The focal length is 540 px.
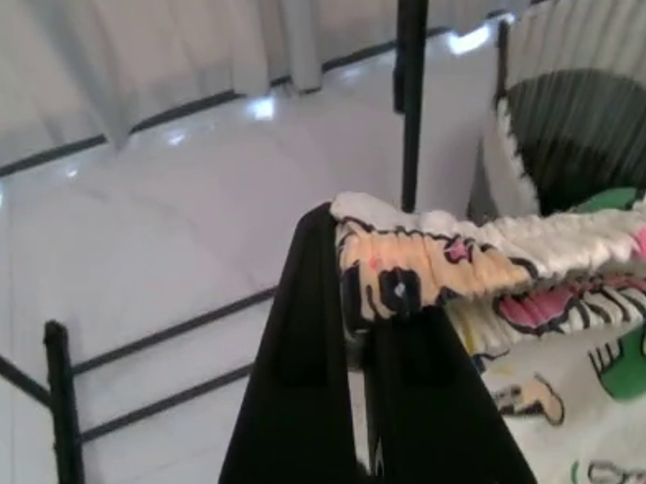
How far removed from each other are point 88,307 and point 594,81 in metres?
1.101

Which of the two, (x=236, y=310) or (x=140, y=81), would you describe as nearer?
(x=236, y=310)

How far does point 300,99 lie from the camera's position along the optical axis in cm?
148.3

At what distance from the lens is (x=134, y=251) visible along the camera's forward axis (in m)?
1.211

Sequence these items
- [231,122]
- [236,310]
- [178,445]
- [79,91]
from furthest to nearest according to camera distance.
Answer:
[231,122] > [79,91] > [236,310] > [178,445]

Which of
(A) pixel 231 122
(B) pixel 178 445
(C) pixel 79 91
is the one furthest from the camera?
(A) pixel 231 122

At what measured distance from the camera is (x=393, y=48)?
5.134 feet

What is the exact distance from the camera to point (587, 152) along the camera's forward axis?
3.545ft

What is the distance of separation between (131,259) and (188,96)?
1.671 ft

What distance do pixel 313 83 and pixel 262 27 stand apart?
20.8 cm

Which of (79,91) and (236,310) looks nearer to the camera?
(236,310)

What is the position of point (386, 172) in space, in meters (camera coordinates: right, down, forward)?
(0.153, -0.168, 1.297)

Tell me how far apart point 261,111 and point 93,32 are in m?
0.464

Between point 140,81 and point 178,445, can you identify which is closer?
point 178,445

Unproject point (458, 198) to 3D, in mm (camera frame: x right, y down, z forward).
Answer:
(308, -98, 1226)

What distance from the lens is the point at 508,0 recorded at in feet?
5.130

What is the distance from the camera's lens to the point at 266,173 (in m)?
1.322

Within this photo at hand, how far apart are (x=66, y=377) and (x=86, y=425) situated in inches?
4.12

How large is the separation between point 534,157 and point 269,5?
2.375 feet

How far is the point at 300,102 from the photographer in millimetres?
1475

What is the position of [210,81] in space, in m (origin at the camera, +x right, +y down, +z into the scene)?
(-0.308, -0.439, 1.443)

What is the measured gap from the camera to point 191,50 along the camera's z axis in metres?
1.379

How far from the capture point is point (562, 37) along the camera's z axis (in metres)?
0.918
